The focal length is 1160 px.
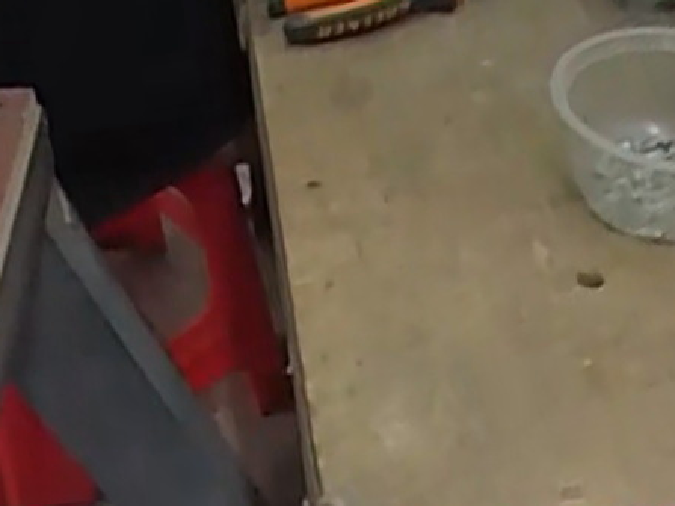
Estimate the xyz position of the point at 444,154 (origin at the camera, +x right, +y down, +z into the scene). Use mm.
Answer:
(56, -51, 600)

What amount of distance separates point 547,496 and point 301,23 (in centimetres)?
33.1

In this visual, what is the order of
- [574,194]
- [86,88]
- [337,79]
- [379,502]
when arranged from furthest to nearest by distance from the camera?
1. [86,88]
2. [337,79]
3. [574,194]
4. [379,502]

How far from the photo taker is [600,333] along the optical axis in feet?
1.66

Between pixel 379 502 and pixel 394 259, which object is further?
pixel 394 259

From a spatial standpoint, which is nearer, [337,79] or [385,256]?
[385,256]

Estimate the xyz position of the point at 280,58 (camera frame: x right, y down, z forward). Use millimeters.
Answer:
(-33, -113, 667)

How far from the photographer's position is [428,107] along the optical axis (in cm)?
62.5

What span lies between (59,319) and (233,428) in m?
0.59

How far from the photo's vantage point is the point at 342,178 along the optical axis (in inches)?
23.20

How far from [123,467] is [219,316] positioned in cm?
31.2

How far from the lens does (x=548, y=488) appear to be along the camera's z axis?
1.503 feet

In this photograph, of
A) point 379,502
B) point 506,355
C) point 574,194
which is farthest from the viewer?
point 574,194

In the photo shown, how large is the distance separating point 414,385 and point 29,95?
34.3 cm

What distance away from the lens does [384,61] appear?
67.3cm

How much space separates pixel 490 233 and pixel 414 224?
38mm

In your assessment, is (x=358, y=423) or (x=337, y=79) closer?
(x=358, y=423)

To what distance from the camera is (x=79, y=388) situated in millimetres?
835

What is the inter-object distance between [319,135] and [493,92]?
0.333 feet

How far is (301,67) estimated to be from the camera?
26.17 inches

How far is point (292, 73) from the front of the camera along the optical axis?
0.66m

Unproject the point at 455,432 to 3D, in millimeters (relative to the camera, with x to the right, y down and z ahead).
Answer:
(48, 72, 473)

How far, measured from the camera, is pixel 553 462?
0.47 meters
